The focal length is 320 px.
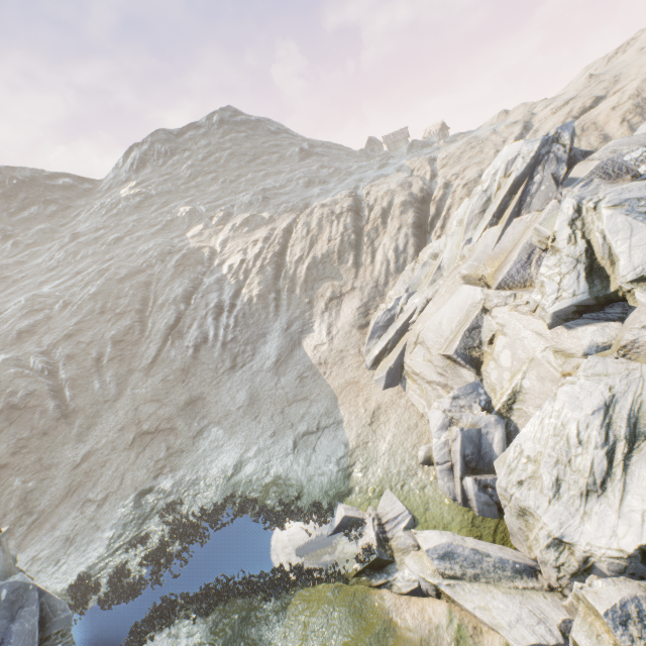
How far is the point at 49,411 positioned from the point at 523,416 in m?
34.1

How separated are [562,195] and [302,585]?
20.1 metres

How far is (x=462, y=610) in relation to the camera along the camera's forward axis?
380 inches

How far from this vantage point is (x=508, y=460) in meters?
11.1

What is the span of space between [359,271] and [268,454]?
60.8ft

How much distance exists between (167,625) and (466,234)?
2436 centimetres

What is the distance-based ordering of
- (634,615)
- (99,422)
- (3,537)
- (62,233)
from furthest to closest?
(62,233) > (99,422) > (3,537) > (634,615)

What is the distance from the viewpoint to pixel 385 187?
40.2m

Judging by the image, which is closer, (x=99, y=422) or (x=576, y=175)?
(x=576, y=175)

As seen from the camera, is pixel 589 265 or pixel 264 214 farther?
pixel 264 214

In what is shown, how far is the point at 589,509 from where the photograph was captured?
8648mm

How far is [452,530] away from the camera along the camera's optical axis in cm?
1206

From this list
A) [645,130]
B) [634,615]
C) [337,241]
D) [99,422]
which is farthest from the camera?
[337,241]

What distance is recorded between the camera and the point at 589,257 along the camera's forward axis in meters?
12.0

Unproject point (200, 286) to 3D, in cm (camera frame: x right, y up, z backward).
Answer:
(-1494, 449, -3934)

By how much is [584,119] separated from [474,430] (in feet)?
98.8

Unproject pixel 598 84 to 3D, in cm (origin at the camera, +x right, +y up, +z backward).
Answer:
(2906, 2522, -3412)

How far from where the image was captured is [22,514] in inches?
819

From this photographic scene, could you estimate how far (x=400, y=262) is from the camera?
28562 mm

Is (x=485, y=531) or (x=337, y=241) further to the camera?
(x=337, y=241)

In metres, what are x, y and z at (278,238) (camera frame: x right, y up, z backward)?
(-5.72, 10.74, -41.16)

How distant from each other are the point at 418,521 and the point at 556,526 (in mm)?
5272

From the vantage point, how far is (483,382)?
14766 mm
